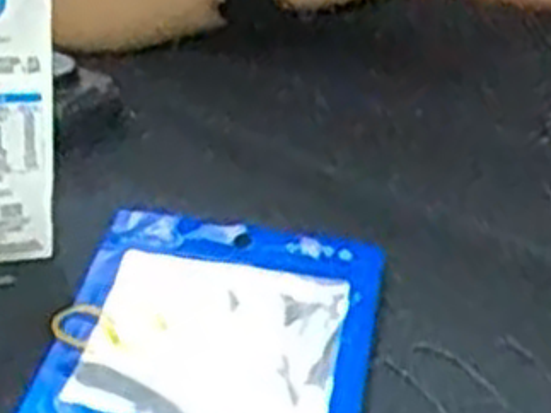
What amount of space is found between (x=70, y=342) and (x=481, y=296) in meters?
0.142

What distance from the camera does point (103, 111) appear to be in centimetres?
54.7

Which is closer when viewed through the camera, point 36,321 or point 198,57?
point 36,321

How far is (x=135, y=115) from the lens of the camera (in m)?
0.556

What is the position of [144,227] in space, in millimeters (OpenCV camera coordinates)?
(-48, 8, 476)

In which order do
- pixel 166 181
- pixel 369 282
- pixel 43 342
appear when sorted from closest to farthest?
1. pixel 43 342
2. pixel 369 282
3. pixel 166 181

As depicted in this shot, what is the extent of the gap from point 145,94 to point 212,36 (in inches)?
2.04

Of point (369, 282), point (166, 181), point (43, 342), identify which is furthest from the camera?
point (166, 181)

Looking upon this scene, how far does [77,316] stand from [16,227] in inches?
1.81

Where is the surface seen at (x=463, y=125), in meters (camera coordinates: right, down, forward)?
(0.074, -0.032, 0.546)

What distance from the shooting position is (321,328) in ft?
1.404

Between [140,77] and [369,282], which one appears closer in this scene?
[369,282]

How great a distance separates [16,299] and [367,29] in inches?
8.70

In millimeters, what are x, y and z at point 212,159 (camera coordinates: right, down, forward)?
(-26, -19, 541)

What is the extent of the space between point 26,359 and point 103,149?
0.154m

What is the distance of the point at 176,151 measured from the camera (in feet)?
1.799

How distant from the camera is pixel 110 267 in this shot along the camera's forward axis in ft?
1.494

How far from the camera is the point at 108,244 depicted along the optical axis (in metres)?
0.461

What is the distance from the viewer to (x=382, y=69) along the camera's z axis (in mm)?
567

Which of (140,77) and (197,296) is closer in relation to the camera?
(197,296)

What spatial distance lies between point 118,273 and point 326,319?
73mm

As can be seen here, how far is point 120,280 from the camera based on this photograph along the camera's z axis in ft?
1.467

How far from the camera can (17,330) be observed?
0.418 meters
